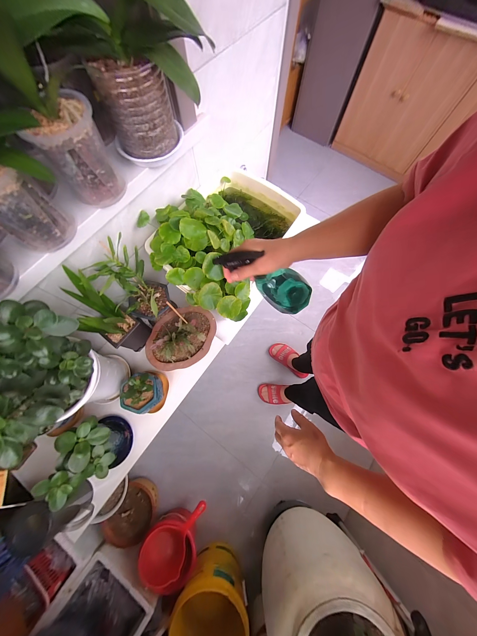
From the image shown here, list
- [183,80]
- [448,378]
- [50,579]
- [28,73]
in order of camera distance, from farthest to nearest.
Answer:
[50,579], [183,80], [28,73], [448,378]

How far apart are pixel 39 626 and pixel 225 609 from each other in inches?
24.67

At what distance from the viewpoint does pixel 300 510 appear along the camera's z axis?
2.832 ft

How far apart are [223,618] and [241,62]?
6.349ft

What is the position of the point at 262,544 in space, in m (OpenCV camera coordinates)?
(0.112, 1.068, 1.013)

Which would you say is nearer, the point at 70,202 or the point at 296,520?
the point at 70,202

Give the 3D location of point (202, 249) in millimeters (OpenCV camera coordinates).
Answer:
(-112, -211, 662)

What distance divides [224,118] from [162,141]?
1.541 feet

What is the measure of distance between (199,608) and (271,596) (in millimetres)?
434

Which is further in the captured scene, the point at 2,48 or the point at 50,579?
the point at 50,579

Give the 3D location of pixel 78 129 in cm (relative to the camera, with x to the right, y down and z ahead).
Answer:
(-28.3, -33.4, 38.1)

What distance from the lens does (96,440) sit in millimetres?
591

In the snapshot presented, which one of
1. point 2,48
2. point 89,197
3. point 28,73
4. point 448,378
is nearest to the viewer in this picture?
point 448,378

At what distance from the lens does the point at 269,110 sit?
0.98 m

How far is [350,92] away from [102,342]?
2.51 meters

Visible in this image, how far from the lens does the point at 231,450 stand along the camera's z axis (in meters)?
1.12

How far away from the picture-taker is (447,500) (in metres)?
0.16

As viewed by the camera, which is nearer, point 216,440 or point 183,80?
point 183,80

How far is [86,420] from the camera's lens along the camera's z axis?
1.956 feet

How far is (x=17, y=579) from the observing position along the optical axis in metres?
0.71

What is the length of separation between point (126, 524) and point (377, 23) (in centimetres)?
305.1

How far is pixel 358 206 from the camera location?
0.32 meters

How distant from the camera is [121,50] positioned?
395mm
